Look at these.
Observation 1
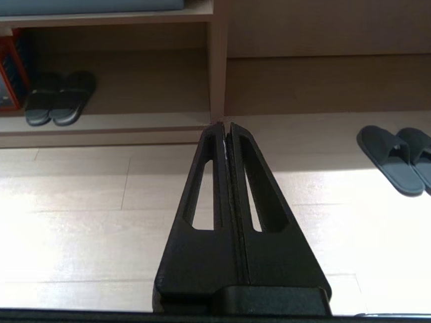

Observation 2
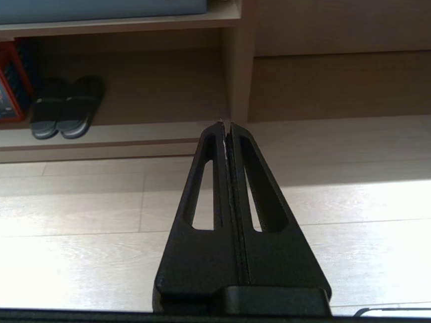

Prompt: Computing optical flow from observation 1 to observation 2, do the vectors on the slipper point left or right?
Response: left

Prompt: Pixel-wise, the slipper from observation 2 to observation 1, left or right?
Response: right

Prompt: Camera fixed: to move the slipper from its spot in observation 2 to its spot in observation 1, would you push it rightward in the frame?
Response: yes

